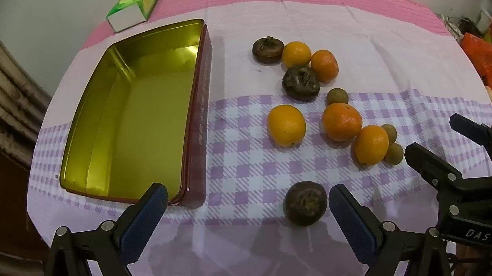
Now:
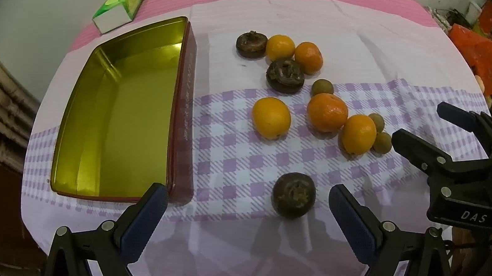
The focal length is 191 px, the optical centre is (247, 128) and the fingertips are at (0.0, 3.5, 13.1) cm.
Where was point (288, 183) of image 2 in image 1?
[301, 192]
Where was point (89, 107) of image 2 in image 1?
[102, 106]
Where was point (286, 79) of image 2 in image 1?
[302, 87]
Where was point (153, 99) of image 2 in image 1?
[167, 101]
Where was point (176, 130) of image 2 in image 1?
[191, 134]
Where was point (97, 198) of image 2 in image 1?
[106, 198]
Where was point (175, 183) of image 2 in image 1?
[189, 187]
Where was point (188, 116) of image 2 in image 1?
[203, 120]
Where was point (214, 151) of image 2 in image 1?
[228, 156]
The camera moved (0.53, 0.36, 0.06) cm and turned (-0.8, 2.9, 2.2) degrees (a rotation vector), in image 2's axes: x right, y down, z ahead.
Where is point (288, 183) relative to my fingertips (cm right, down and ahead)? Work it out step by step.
Same point in image 1: (301, 192)
Lens distortion: small
Without the rotation = (301, 192) rotated by (0.8, -2.9, -2.2) degrees = (293, 186)
Parallax in x = 293 - 288 = 5 px, too small to triangulate
Depth by eye ≈ 15.8 cm
Right of the camera ≈ 3.6 cm
Down from the camera ≈ 4.8 cm
From the fingertips = (right, down, depth) - fingertips = (3.6, 4.8, 15.8) - (0.0, 3.5, 13.1) = (3.6, 1.3, 2.7) cm
Between the fingers? no
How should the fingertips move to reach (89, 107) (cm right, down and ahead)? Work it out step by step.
Same point in image 1: (102, 106)
Lens distortion: too large to triangulate
Depth by eye ≈ 21.6 cm
Right of the camera ≈ -23.9 cm
Down from the camera ≈ -3.3 cm
From the fingertips = (right, down, depth) - fingertips = (-23.9, -3.3, 21.6) - (0.0, 3.5, 13.1) = (-23.9, -6.8, 8.5) cm
Between the fingers? no
